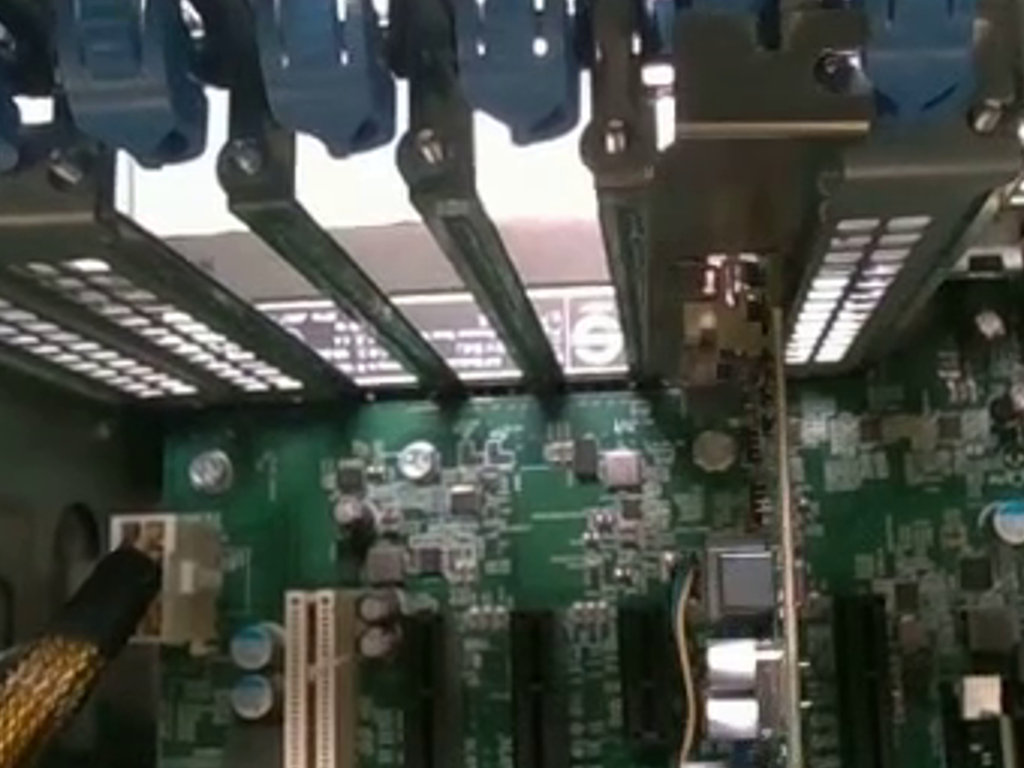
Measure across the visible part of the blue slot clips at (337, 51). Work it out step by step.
True size ≈ 1.2 cm
Opposite edges: (263, 66), (378, 44)
Apparent size = sqrt((378 - 263)^2 + (66 - 44)^2) = 117 px
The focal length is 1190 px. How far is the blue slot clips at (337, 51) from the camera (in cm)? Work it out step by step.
Depth = focal length * true size / apparent size = 1190 * 1.2 / 117 = 12.2 cm
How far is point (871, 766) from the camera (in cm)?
22.0
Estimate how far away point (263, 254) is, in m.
0.162
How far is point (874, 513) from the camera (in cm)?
23.1
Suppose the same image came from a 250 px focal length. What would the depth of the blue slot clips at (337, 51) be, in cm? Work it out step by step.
Depth = focal length * true size / apparent size = 250 * 1.2 / 117 = 2.6 cm
